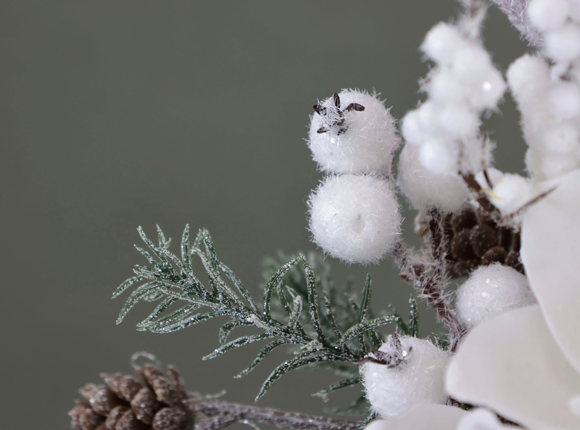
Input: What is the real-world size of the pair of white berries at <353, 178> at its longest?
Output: about 38 mm
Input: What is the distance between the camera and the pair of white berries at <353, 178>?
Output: about 188 mm
